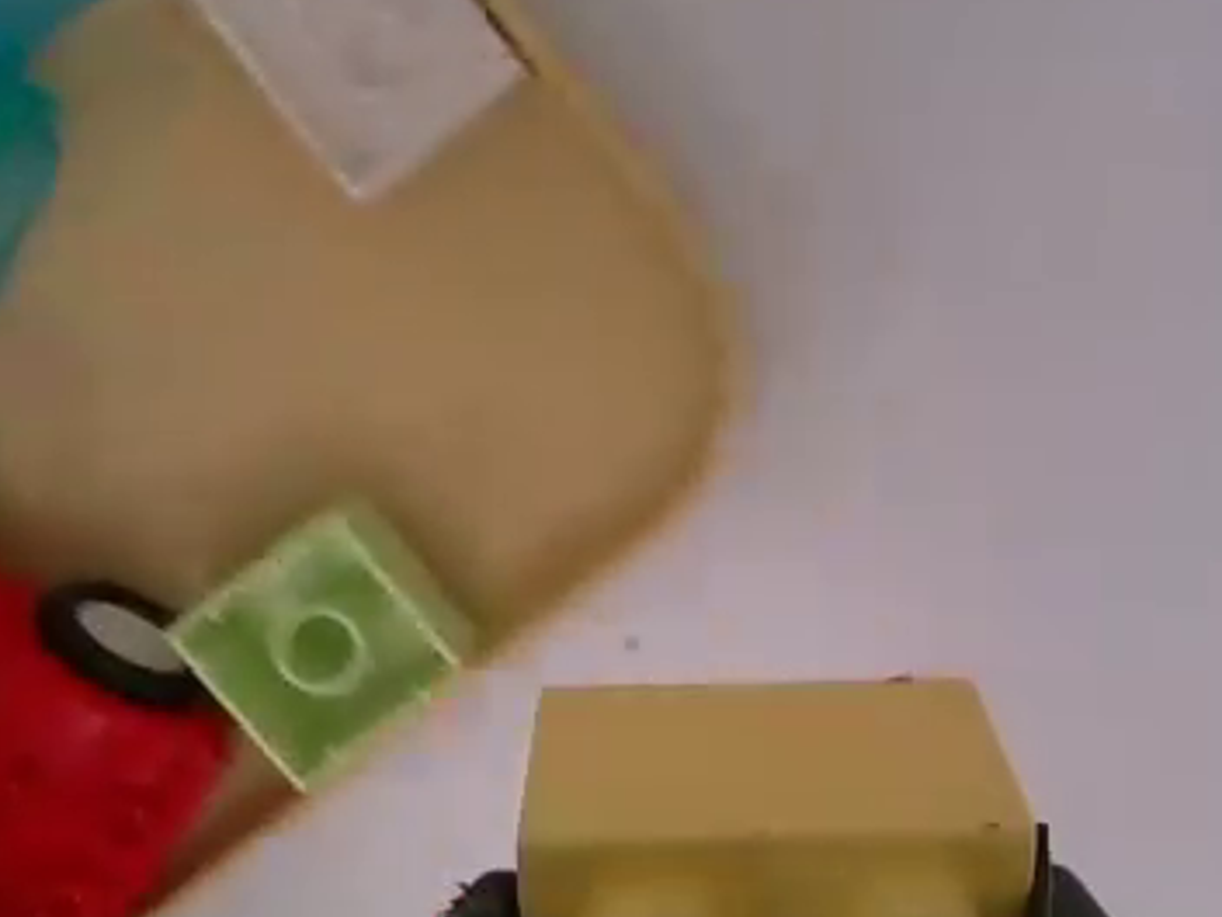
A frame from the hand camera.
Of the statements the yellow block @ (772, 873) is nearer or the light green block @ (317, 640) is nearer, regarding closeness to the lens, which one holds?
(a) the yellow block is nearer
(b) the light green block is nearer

a

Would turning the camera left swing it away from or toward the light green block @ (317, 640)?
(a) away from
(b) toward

b

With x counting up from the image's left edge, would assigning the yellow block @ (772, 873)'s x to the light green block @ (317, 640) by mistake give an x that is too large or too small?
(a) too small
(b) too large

b

